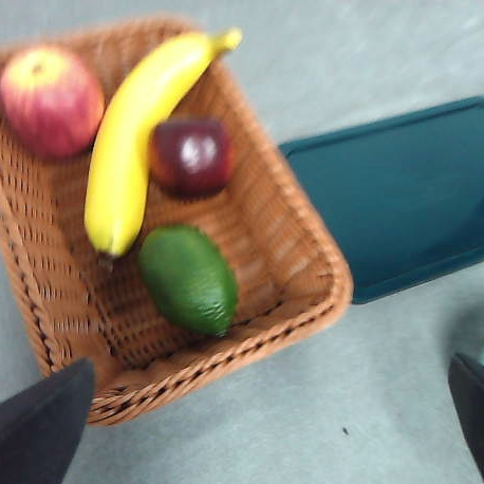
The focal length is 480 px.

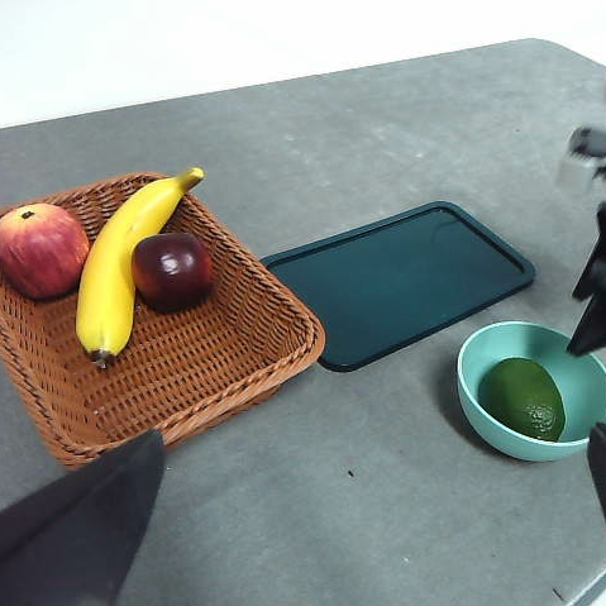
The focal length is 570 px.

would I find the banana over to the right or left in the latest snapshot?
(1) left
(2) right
(1) left
